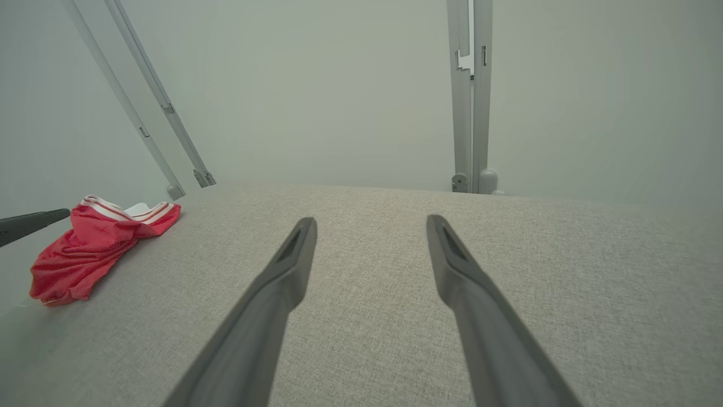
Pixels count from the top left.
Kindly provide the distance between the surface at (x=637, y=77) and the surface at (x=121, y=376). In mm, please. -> around 786mm
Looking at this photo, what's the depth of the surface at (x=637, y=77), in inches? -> around 17.3in
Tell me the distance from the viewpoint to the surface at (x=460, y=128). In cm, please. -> around 60.7cm
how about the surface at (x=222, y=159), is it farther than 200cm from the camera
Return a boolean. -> false
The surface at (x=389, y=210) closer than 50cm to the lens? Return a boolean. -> true
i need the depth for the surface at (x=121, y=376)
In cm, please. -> around 23.2cm
